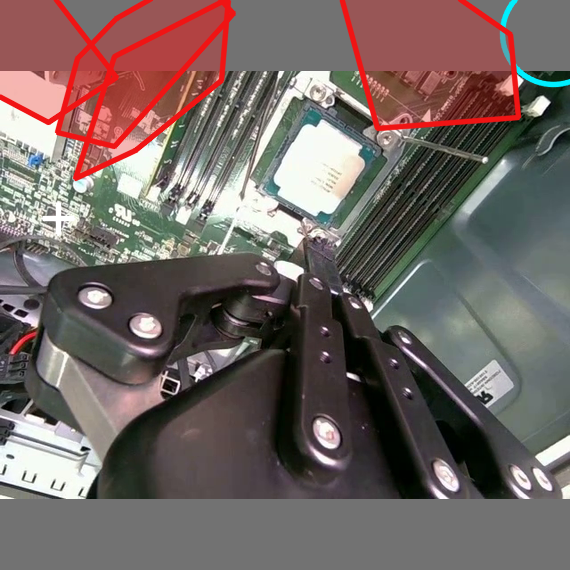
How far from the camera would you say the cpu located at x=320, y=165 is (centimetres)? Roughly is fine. It's 20 cm away.
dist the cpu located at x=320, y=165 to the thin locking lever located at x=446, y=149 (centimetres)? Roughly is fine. 7 cm or so.
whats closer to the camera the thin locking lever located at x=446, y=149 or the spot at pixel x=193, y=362 The closer one is the thin locking lever located at x=446, y=149.
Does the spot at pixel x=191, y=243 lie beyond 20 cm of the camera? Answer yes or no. Yes.
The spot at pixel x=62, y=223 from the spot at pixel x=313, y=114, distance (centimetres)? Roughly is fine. They're about 17 cm apart.
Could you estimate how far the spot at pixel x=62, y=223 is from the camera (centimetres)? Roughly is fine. Depth: 23 cm.
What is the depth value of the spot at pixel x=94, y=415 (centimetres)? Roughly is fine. The camera is 6 cm from the spot at pixel x=94, y=415.
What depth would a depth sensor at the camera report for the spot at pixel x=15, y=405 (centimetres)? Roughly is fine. 22 cm.
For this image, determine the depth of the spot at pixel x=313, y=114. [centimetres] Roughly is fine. Around 19 cm.
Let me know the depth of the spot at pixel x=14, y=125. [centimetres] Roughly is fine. Maybe 19 cm.
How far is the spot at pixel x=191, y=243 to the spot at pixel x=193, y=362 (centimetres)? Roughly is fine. About 12 cm.
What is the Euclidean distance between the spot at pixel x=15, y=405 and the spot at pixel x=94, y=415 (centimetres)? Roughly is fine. I'd say 21 cm.
